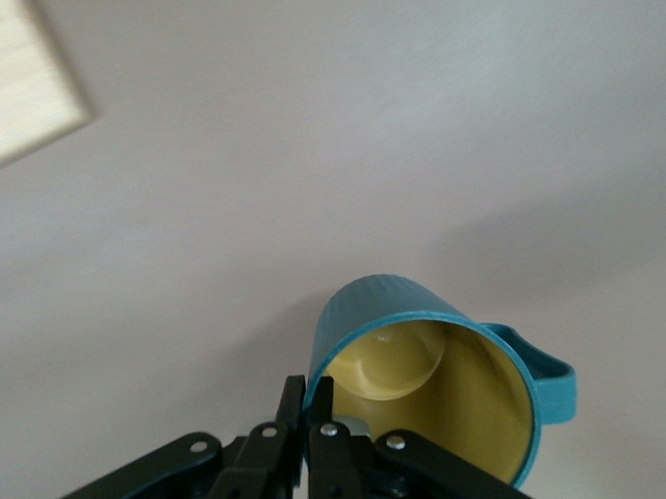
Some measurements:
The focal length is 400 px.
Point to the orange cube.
Not in the image.
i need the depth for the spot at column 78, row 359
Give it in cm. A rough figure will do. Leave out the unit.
36
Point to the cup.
column 427, row 359
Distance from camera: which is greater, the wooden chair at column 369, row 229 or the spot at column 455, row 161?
Not in frame.
